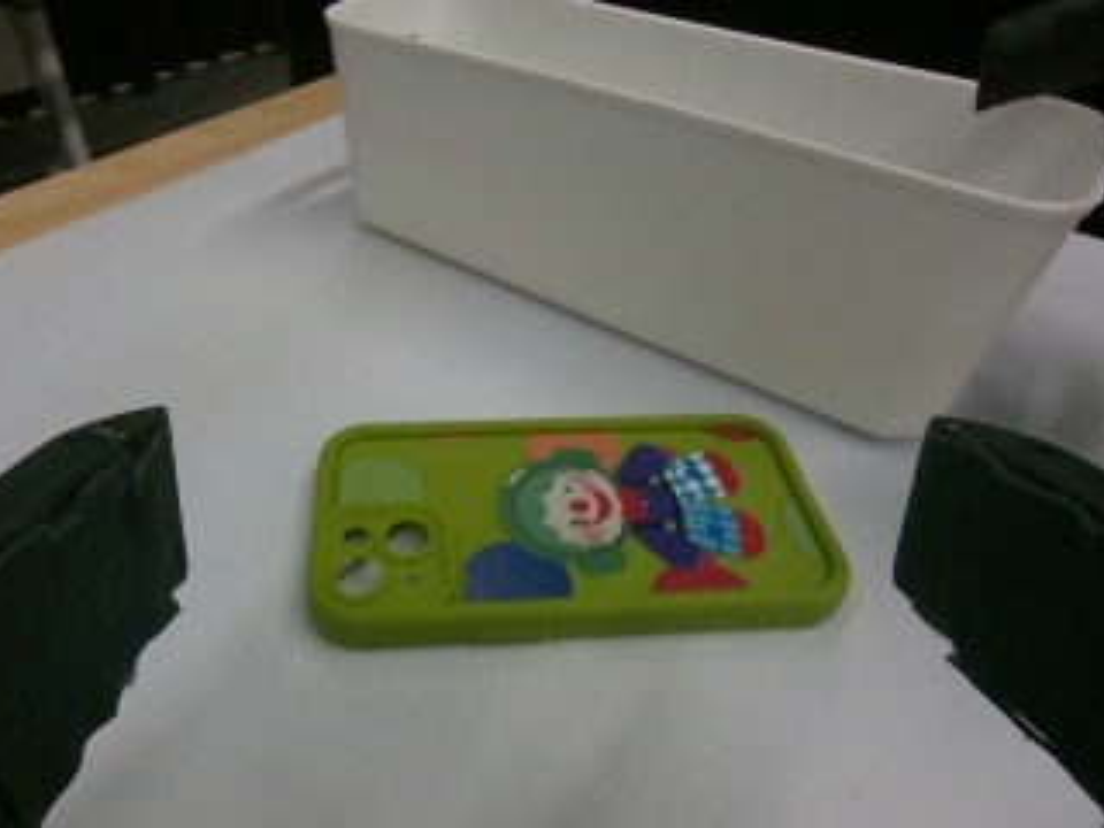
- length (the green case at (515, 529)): 0.148 m.
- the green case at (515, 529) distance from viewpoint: 0.216 m.
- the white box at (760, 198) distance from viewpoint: 0.232 m.
